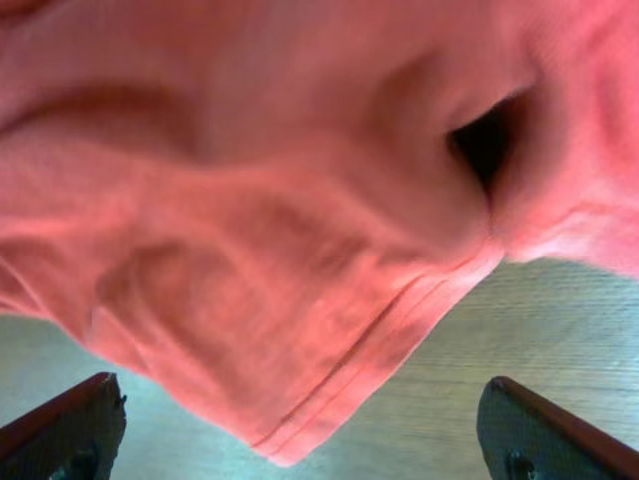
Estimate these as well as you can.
Q1. For this image, determine the depth of pixel (392, 218). Roughly is fine.
A1. about 13 centimetres

Q2. distance camera pixel (490, 30)
Roughly is fine.
A2. about 11 centimetres

Q3. How far is pixel (511, 451) from me, looking through this camera? Roughly is fine.
A3. about 8 centimetres

Q4. What distance separates pixel (377, 291) from the camera? Roughly is fine.
A4. about 14 centimetres

Q5. So how far away from us is pixel (477, 131) in this picture? Roughly is fine.
A5. about 12 centimetres

